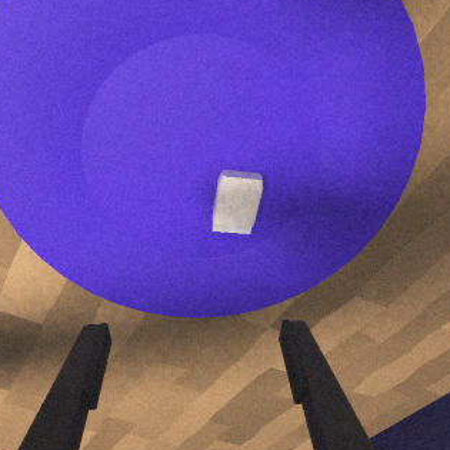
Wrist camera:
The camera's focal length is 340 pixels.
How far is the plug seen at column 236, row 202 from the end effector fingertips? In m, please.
0.113 m
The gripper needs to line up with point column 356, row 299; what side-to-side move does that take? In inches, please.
right 5.6 in
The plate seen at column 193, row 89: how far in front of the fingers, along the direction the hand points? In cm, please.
12.0 cm
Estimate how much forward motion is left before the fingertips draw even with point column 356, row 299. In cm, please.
12.5 cm
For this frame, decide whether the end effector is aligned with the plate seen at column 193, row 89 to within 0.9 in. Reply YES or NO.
NO
